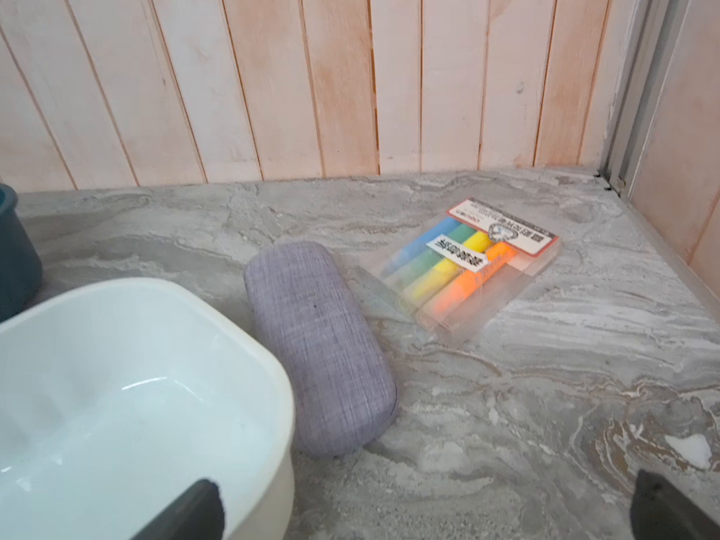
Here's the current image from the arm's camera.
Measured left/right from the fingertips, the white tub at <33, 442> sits 8 inches left.
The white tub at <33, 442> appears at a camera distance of 8 inches.
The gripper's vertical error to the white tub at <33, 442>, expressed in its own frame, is 3 inches down.
